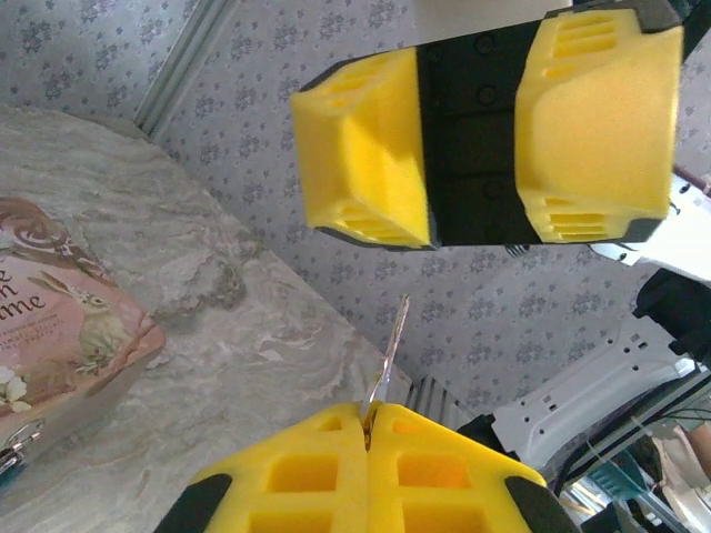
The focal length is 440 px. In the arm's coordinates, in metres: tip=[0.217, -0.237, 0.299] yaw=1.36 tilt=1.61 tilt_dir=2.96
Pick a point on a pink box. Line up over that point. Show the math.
Pink box: pixel (67, 322)
Going straight down, the gripper lands at: (367, 431)
Offset right in the picture ≈ -0.118 m
Offset up in the picture ≈ 0.188 m
Picture right, in the arm's axes = (cos(yaw), sin(yaw)) = (cos(1.36), sin(1.36)) = (0.209, 0.978)
Picture up, in the arm's axes = (-sin(yaw), cos(yaw)) = (-0.978, 0.209)
Move = offset right × picture right + offset up × picture up = -0.118 × (0.209, 0.978) + 0.188 × (-0.978, 0.209) = (-0.209, -0.076) m
Target = tip + move = (0.217, -0.237) + (-0.209, -0.076) = (0.008, -0.313) m
Distance to move = √((-0.209)² + (-0.076)²) = 0.222 m
Lined up already (within 0.02 m)? 0.222 ≥ 0.02, so no
